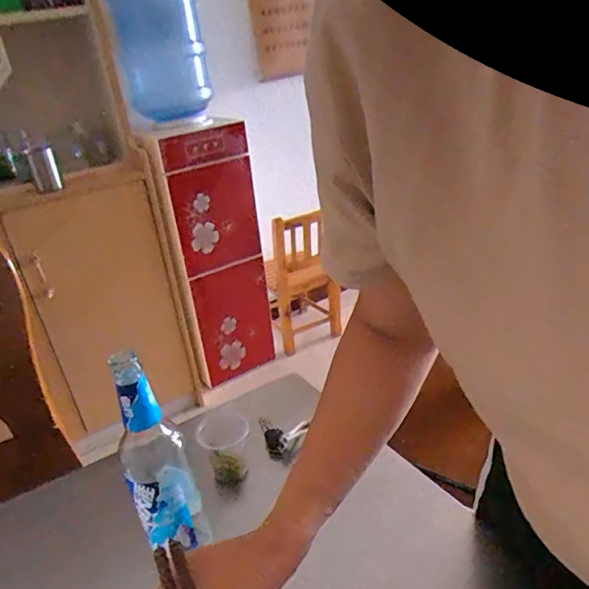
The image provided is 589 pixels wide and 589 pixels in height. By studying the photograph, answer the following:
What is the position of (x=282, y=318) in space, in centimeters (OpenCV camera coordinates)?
(-5.0, 9.7, 195.5)

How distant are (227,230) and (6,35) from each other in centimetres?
77.5

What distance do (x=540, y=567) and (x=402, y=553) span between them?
26.8cm

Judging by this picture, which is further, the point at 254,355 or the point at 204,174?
the point at 254,355

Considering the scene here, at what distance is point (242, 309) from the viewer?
1814 mm

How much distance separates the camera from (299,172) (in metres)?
1.839

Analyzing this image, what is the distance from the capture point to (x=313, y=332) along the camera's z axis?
2.067 metres

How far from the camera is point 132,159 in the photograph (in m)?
1.417

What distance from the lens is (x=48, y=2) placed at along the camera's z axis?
1213 millimetres

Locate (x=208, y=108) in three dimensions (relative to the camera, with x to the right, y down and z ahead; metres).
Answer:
(-0.269, -0.575, 1.588)

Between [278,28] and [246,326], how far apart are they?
3.410 ft

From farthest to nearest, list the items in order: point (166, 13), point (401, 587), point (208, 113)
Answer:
point (208, 113) > point (166, 13) > point (401, 587)

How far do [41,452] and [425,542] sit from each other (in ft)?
3.260

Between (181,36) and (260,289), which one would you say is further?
(260,289)

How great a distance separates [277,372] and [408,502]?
4.096 ft

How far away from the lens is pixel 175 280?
5.018ft

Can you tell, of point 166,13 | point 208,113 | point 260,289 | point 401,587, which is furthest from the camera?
point 260,289

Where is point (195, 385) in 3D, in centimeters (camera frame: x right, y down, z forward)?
(-35.2, 32.3, 172.4)

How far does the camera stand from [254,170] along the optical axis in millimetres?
1637

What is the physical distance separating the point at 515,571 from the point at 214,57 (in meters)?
1.545

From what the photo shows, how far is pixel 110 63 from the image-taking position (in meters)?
1.310

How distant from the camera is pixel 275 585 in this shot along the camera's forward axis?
1.062 feet

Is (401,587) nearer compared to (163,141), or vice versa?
(401,587)
